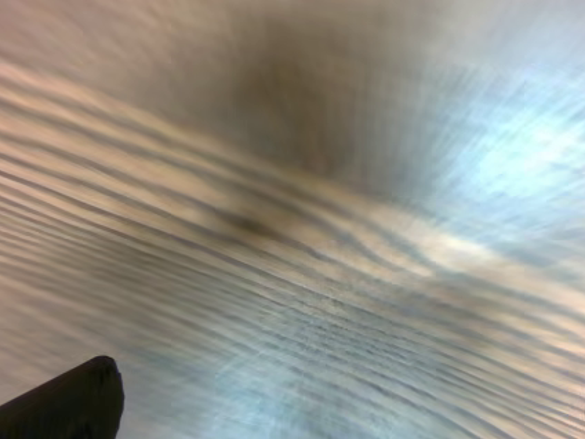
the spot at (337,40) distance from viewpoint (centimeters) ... 14
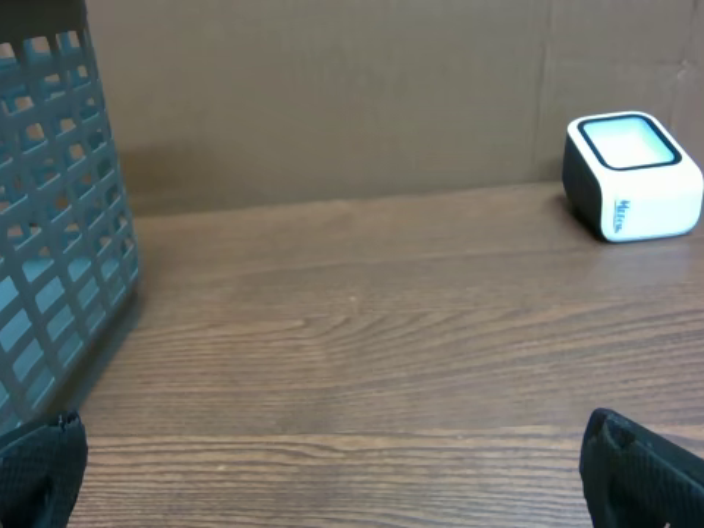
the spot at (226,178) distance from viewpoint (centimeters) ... 65
